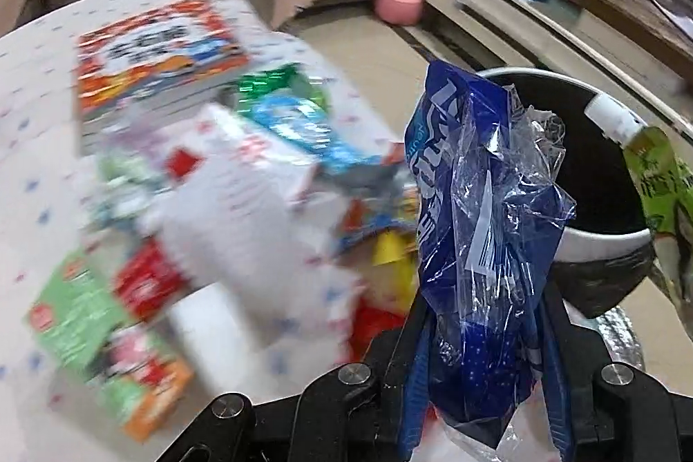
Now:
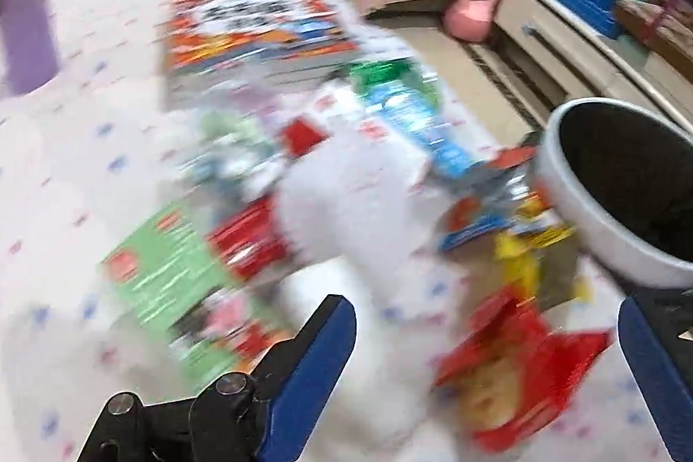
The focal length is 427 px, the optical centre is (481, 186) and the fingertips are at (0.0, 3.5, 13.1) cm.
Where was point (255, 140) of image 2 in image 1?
[142, 177]
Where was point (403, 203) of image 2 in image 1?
[284, 215]
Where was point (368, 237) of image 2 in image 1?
[248, 256]
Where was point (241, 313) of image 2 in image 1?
[141, 346]
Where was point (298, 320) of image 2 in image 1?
[187, 348]
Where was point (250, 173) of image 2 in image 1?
[141, 210]
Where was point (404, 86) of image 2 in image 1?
[291, 92]
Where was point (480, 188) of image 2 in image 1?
[372, 186]
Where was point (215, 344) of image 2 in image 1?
[124, 378]
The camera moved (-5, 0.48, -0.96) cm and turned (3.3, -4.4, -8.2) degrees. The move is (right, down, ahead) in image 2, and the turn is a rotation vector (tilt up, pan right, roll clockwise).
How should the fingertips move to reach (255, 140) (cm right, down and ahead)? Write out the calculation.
Same point in image 1: (142, 177)
Lens distortion: too large to triangulate
Depth by eye: about 20.4 cm
Right of the camera: about -12.1 cm
Down from the camera: about -2.5 cm
From the fingertips = (right, down, depth) - fingertips = (-12.1, -2.5, 20.4) - (0.0, 3.5, 13.1) = (-12.1, -6.0, 7.3) cm
Between the fingers? no
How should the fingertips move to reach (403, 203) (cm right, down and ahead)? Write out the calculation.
Same point in image 1: (284, 215)
Lens distortion: too large to triangulate
Depth by eye: about 23.8 cm
Right of the camera = (x - centre x) * depth / focal length = (403 - 481) * 23.8 / 427 = -4.3 cm
Down from the camera = (y - centre y) * depth / focal length = (203 - 186) * 23.8 / 427 = 0.9 cm
From the fingertips = (right, down, depth) - fingertips = (-4.3, 0.9, 23.8) - (0.0, 3.5, 13.1) = (-4.3, -2.6, 10.7) cm
Between the fingers? no
